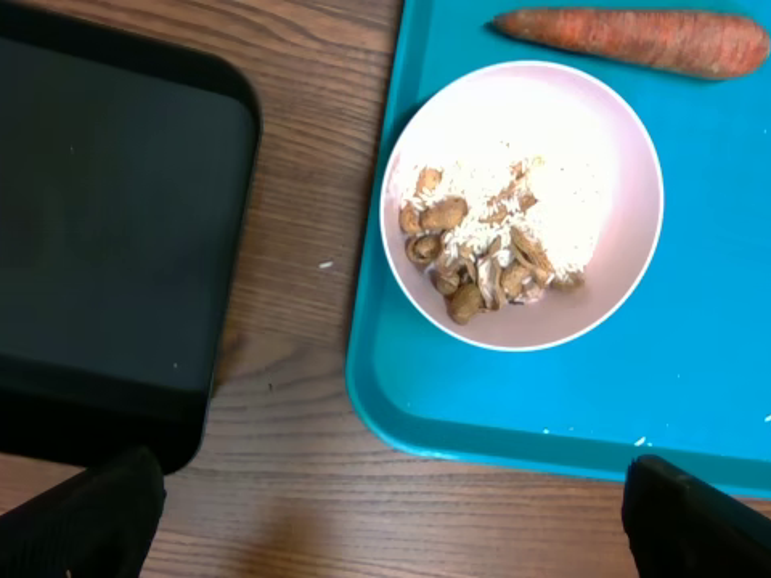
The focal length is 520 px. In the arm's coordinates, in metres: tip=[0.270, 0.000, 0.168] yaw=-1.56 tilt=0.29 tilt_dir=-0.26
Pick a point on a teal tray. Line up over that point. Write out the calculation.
Teal tray: at (752, 336)
Where the gripper would land: (366, 303)
Gap right in the picture ≈ 0.213 m
Gap up in the picture ≈ -0.022 m
Picture right, in the arm's axes = (cos(yaw), sin(yaw)) = (cos(-1.56), sin(-1.56)) = (0.011, -1.000)
Picture up, in the arm's axes = (-sin(yaw), cos(yaw)) = (1.000, 0.011)
Move = gap right × picture right + gap up × picture up = 0.213 × (0.011, -1.000) + (-0.022) × (1.000, 0.011) = (-0.020, -0.213) m
Goal = tip + move = (0.270, 0.000) + (-0.020, -0.213) = (0.250, -0.213) m
Distance to move = √((-0.020)² + (-0.213)²) = 0.214 m
Already lined up (within 0.02 m)? 0.214 ≥ 0.02, so no
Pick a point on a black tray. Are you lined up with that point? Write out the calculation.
Black tray: at (69, 129)
Where the gripper would land: (366, 303)
Gap right in the picture ≈ -0.137 m
Gap up in the picture ≈ 0.081 m
Picture right, in the arm's axes = (cos(yaw), sin(yaw)) = (cos(-1.56), sin(-1.56)) = (0.011, -1.000)
Picture up, in the arm's axes = (-sin(yaw), cos(yaw)) = (1.000, 0.011)
Move = gap right × picture right + gap up × picture up = -0.137 × (0.011, -1.000) + 0.081 × (1.000, 0.011) = (0.079, 0.138) m
Goal = tip + move = (0.270, 0.000) + (0.079, 0.138) = (0.349, 0.138) m
Distance to move = √(0.079² + 0.138²) = 0.159 m
Lined up (within 0.02 m)? 0.159 ≥ 0.02, so no
